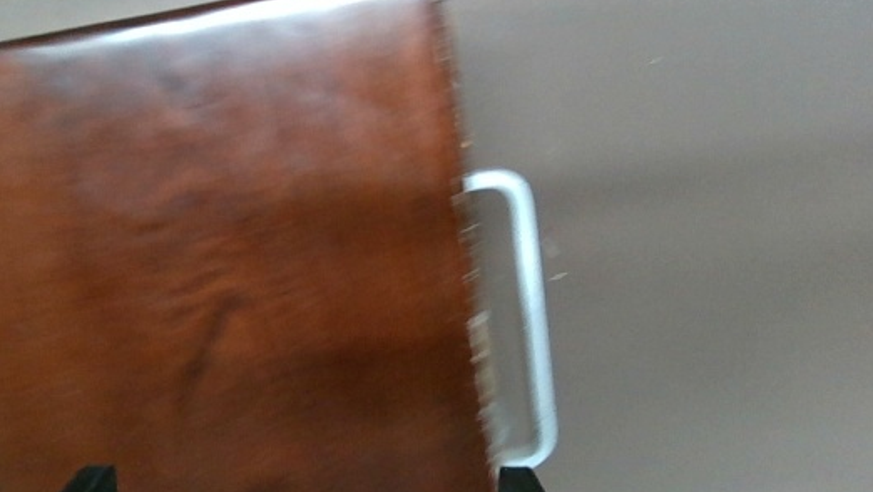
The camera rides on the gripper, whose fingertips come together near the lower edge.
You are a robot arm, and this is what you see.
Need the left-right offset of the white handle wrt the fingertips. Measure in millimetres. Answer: right 123 mm
